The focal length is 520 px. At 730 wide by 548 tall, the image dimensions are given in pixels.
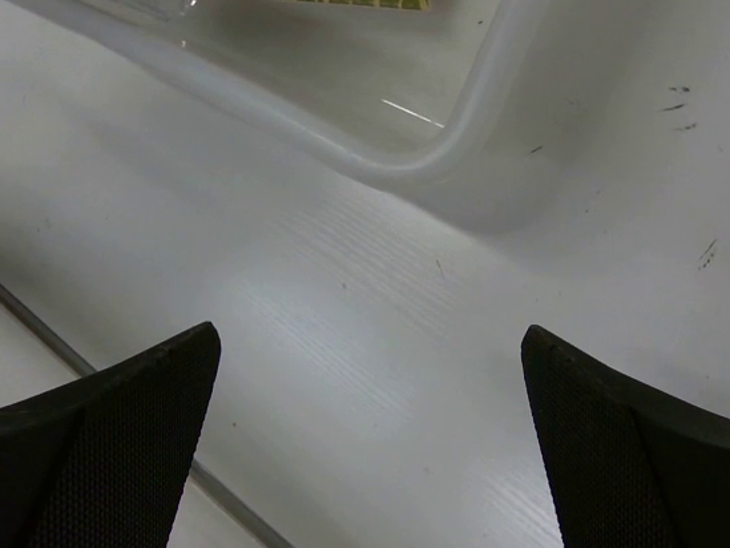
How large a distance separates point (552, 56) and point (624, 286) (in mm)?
149

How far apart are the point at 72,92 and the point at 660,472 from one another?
540 mm

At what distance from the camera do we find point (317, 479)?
0.39m

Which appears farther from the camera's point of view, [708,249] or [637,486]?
[708,249]

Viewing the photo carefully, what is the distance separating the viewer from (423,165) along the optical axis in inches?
8.43

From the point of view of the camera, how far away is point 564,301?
318 millimetres

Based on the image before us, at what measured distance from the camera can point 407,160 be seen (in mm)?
217

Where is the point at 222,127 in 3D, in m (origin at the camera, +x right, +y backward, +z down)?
(-0.111, -0.413, -0.115)

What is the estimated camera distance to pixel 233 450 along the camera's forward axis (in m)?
0.42

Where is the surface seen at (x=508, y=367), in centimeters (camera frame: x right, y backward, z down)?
(9.3, -33.2, 6.0)

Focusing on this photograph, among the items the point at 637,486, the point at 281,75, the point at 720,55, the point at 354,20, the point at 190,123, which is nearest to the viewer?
the point at 637,486

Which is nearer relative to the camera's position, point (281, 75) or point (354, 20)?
point (354, 20)

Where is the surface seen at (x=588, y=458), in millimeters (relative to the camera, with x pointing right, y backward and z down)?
(43, -97, 35)

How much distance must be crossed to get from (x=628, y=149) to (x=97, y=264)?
1.416ft

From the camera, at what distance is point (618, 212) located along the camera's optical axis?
1.001 feet

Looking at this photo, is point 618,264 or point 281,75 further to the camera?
point 281,75

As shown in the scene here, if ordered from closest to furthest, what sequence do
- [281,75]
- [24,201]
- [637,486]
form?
1. [637,486]
2. [281,75]
3. [24,201]

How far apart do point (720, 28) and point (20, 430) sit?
0.36 meters

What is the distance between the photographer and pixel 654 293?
29.8cm

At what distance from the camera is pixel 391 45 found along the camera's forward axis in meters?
0.35

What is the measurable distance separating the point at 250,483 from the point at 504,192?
292mm

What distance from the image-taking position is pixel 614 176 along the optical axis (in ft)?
1.00

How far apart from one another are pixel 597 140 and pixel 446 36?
0.12 m
